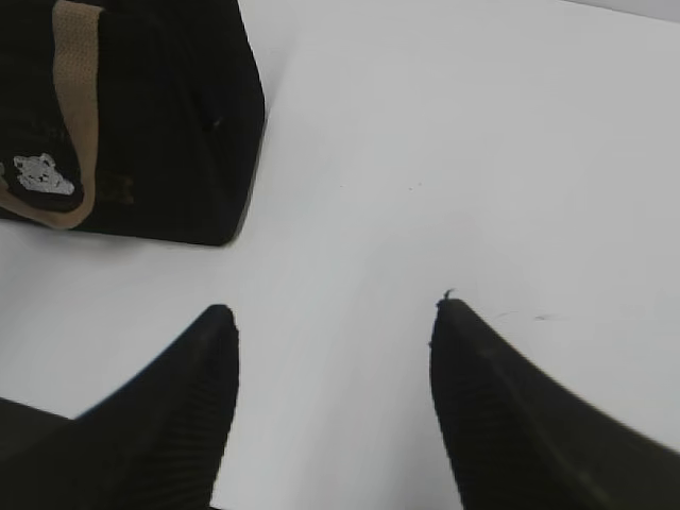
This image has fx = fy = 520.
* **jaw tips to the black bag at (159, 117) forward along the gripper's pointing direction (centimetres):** 24.7
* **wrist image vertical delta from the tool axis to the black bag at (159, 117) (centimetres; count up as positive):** 0.2
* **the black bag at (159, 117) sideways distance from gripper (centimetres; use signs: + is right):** -11.1
